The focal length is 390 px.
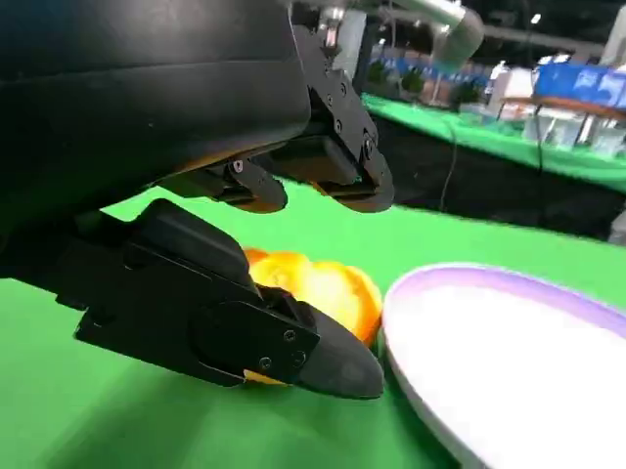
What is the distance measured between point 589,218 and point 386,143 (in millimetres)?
470

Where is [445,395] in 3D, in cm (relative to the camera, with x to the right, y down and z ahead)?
(6.0, 7.6, 18.1)

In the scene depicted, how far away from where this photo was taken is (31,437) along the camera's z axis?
0.13 meters

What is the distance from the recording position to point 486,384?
0.632ft

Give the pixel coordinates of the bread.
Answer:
(313, 291)

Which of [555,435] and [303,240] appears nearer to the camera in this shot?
[555,435]

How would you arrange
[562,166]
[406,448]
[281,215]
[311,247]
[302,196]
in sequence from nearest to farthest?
[406,448] → [311,247] → [281,215] → [302,196] → [562,166]

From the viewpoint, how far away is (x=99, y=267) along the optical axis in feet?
0.26

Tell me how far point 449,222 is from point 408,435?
34.7 centimetres

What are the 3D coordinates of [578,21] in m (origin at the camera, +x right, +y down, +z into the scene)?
(3.228, -2.671, 4.723)

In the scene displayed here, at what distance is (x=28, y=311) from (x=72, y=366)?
0.05 metres

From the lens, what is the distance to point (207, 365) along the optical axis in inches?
3.68

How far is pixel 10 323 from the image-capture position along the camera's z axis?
7.20 inches

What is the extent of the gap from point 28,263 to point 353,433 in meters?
0.13

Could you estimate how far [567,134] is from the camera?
0.82m

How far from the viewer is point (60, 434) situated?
0.14 metres

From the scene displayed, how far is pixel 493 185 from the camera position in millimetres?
823

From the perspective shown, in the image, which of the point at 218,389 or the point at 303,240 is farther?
the point at 303,240
